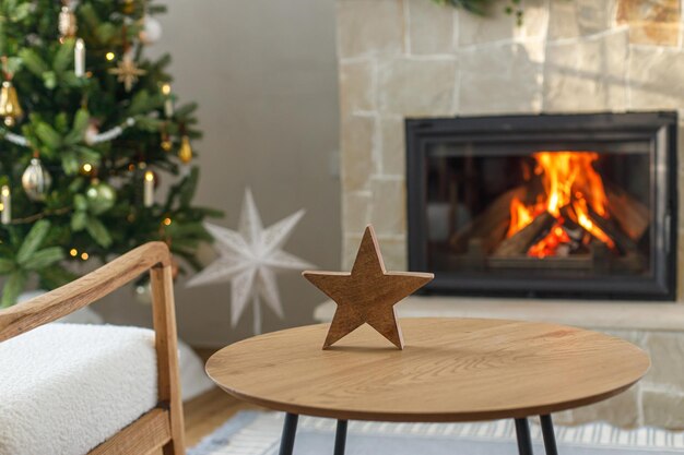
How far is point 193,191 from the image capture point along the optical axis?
3.17 meters

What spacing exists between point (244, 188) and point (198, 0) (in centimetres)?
75

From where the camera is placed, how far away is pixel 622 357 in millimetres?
1555

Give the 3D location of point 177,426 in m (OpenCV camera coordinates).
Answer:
(-0.33, 0.40, 1.96)

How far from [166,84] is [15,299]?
3.09 feet

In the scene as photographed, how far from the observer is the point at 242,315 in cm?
389

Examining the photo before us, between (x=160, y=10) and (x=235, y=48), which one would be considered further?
(x=235, y=48)

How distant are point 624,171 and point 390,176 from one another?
0.72m

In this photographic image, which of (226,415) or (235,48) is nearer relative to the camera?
(226,415)

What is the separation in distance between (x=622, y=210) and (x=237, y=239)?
1.23 metres

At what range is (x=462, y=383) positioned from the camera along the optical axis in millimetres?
1430

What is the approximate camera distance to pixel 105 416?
1.72 metres

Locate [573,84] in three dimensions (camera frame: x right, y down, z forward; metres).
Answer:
(0.69, -0.43, 2.92)

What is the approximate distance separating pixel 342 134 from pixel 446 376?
5.77 ft

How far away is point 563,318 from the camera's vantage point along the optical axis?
2752mm

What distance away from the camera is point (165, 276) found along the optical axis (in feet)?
6.45

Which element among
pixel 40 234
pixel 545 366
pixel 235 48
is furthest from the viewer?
pixel 235 48

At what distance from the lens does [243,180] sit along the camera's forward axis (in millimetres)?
3820

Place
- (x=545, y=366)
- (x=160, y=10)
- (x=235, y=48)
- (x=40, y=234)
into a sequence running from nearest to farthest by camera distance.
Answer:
(x=545, y=366)
(x=40, y=234)
(x=160, y=10)
(x=235, y=48)

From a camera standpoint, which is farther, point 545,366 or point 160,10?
point 160,10

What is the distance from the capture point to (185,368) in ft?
10.9

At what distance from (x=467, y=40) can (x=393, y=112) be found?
0.32 metres

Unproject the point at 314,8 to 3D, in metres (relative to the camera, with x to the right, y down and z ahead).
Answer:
(-0.10, -0.83, 3.65)
